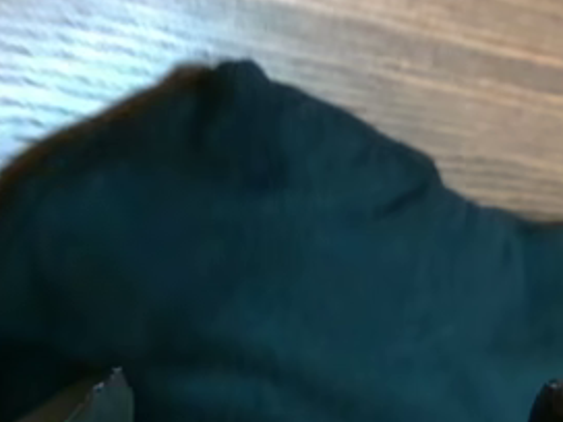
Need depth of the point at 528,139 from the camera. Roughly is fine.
Close to 10 in.
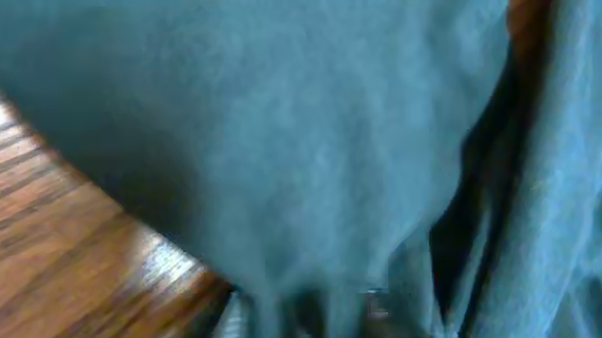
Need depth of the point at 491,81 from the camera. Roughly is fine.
Close to 6 in.
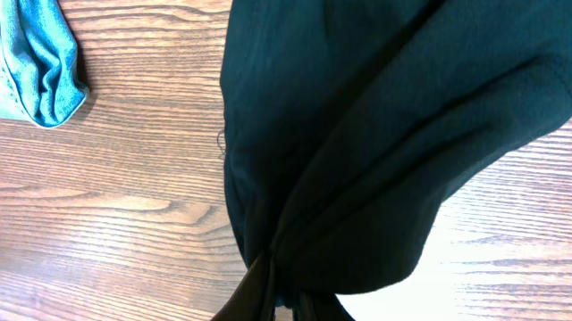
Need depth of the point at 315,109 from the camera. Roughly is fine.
Close to 8 in.
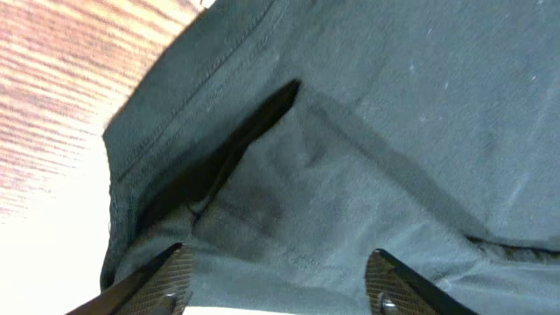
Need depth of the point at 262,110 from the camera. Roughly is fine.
Close to 6 in.
